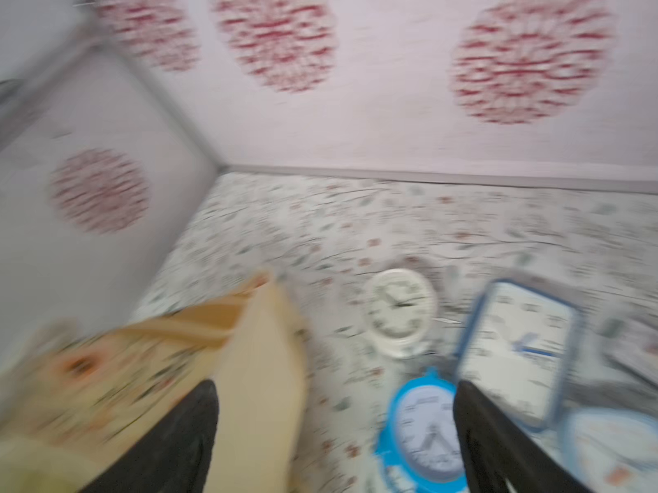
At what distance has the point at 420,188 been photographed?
0.52 metres

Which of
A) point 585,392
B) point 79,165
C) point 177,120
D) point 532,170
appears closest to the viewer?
point 585,392

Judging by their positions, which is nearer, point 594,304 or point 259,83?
point 594,304

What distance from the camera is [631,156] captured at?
397mm

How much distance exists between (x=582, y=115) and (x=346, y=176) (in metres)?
0.40

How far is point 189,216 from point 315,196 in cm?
36.7

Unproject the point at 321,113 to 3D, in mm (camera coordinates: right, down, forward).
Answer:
(-14, -239, 527)

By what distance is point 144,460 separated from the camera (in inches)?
2.55

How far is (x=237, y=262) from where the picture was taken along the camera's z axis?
598 mm

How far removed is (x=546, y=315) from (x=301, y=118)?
20.06 inches

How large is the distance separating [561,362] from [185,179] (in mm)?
889

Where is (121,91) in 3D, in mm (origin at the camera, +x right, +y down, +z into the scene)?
(-476, -332, 639)

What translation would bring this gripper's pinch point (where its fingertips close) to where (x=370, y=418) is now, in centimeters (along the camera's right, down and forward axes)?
(5.2, 16.5, 27.5)

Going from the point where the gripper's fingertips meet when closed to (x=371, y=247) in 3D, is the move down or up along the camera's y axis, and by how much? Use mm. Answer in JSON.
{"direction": "up", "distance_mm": 49}

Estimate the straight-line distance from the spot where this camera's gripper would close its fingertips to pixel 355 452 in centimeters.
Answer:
33.2

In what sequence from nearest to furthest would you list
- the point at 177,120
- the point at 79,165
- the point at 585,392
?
1. the point at 585,392
2. the point at 79,165
3. the point at 177,120

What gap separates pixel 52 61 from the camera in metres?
0.53

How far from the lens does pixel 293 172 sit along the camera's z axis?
0.68m

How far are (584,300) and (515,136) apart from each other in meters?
0.25

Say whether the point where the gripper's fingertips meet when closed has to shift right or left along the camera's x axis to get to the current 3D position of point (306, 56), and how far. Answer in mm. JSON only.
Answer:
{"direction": "left", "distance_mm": 40}

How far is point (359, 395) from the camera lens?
389 mm

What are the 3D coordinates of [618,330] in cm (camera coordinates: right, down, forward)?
(34.3, 9.3, 31.9)

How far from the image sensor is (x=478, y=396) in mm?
83

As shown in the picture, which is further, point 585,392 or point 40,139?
point 40,139

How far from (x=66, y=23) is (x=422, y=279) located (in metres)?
0.79

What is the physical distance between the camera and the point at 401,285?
1.304 feet

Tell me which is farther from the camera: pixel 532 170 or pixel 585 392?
pixel 532 170
